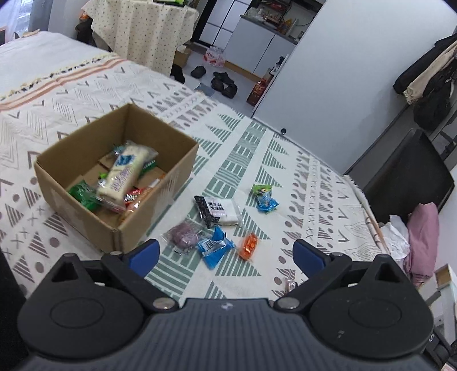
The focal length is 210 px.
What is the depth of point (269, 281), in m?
0.323
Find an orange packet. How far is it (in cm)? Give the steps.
Pixel: (249, 245)
Edges: (242, 259), (254, 233)
Apparent size = √((254 − 242)² + (259 − 233)²) = 29 px
True size ≈ 4.8 cm
Distance = focal length × true size ÷ apparent size = 210 × 4.8 ÷ 29 = 34.8 cm
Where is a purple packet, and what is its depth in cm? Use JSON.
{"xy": [184, 235], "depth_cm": 29.9}
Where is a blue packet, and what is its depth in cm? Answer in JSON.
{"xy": [215, 246], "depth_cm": 30.0}
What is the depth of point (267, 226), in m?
0.406
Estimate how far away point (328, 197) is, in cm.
55.8
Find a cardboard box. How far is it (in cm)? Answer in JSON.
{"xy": [171, 178], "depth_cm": 27.0}
